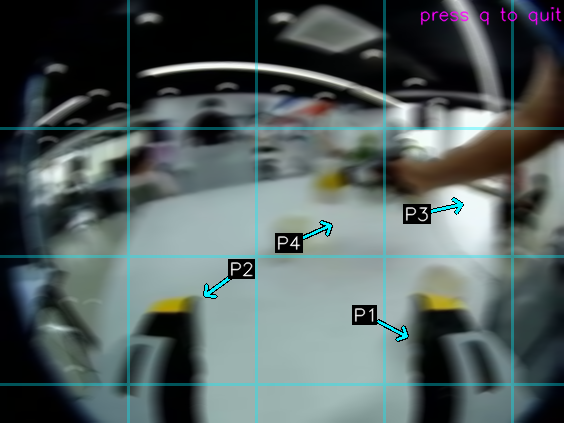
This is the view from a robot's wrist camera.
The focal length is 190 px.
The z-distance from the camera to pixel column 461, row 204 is 0.75 m.
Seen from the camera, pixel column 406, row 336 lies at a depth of 0.19 m.
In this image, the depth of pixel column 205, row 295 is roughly 0.31 m.
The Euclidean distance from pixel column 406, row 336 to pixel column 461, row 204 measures 1.05 m.
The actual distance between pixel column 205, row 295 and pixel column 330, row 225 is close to 0.41 m.
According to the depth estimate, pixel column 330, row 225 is 0.57 m from the camera.
